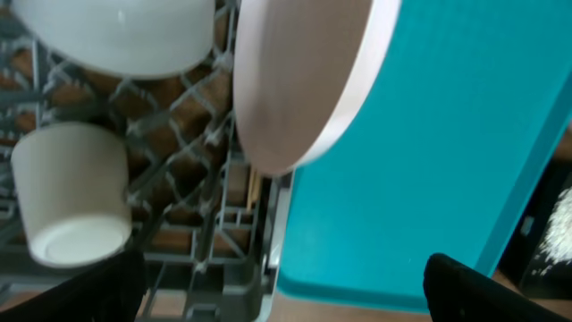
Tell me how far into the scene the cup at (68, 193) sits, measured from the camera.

7.3 in

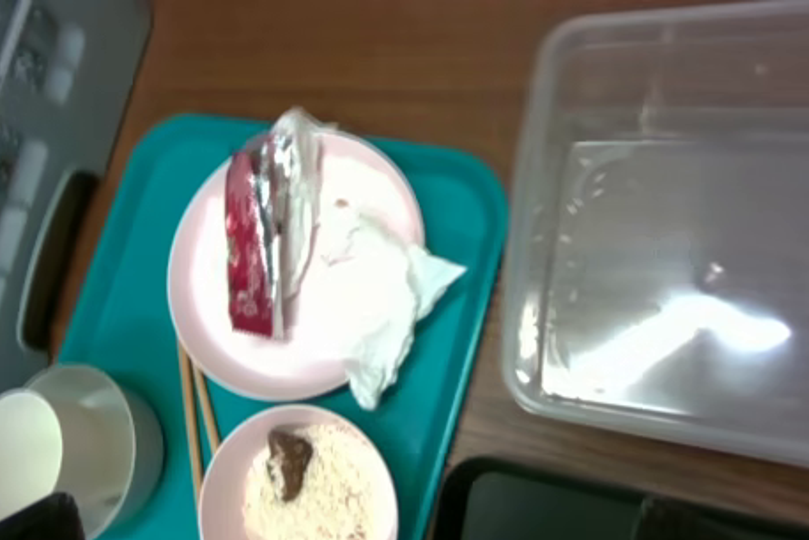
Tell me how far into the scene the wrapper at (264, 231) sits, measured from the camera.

14.4 in

